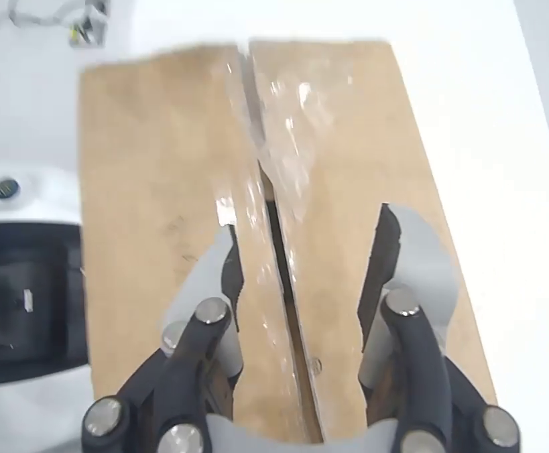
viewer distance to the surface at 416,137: 23.1 cm
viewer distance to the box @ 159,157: 21.9 cm
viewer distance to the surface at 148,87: 23.2 cm
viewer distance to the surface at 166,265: 20.2 cm
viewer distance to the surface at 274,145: 22.3 cm
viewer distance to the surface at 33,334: 69.0 cm
